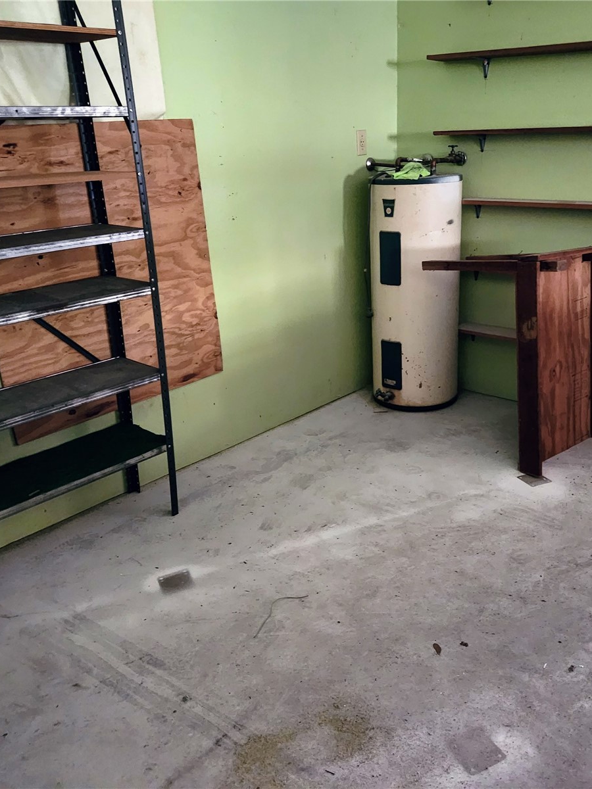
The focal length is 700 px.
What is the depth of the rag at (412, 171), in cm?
330.2
